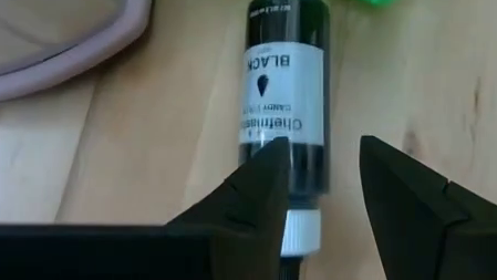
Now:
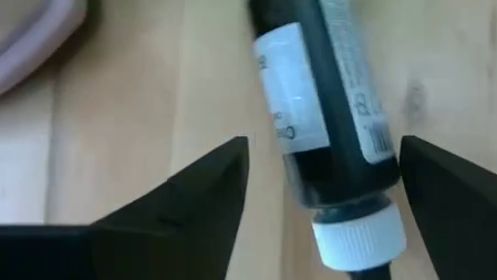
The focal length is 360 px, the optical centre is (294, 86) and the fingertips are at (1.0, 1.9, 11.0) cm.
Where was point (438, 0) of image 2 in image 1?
[436, 69]
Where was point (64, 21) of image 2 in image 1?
[128, 32]
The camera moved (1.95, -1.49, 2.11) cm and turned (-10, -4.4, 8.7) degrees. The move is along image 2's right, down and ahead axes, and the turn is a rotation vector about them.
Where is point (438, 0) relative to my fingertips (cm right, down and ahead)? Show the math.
Match in image 1: (436, 69)
Lens distortion: small
Corrected for the turn = (436, 69) rotated by (10, 4.4, -8.7) degrees = (464, -22)
Disparity in x = 464 - 438 = 26 px
Pixels from centre = 464 - 294 = 170 px
Depth = (focal length * move right - pixels from centre * move ahead) / disparity = (360 * 1.95 - 170 * 2.11) / 26 = (702 - 358.7) / 26 = 343.3 / 26 = 13.2 cm
Right of the camera = (x - centre x) * depth / focal length = (438 - 294) * 13.2 / 360 = 5.3 cm
Down from the camera = (y - centre y) * depth / focal length = (0 - 86) * 13.2 / 360 = -3.2 cm
Offset = (right, down, depth) - fingertips = (5.3, -3.2, 13.2) - (1.0, 1.9, 11.0) = (4.3, -5.1, 2.2) cm
Is that point where the fingertips would close? no
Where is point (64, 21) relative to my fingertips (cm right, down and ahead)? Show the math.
Match in image 1: (128, 32)
Lens distortion: small
Corrected for the turn = (128, 32) rotated by (10, 4.4, -8.7) degrees = (144, -7)
Disparity in x = 144 - 64 = 80 px
Pixels from centre = 144 - 294 = -150 px
Depth = (focal length * move right - pixels from centre * move ahead) / disparity = (360 * 1.95 - (-150) * 2.11) / 80 = (702 - (-316.5)) / 80 = 1018.5 / 80 = 12.7 cm
Right of the camera = (x - centre x) * depth / focal length = (64 - 294) * 12.7 / 360 = -8.1 cm
Down from the camera = (y - centre y) * depth / focal length = (21 - 86) * 12.7 / 360 = -2.3 cm
Offset = (right, down, depth) - fingertips = (-8.1, -2.3, 12.7) - (1.0, 1.9, 11.0) = (-9.1, -4.2, 1.7) cm
Is that point where the fingertips would close? no
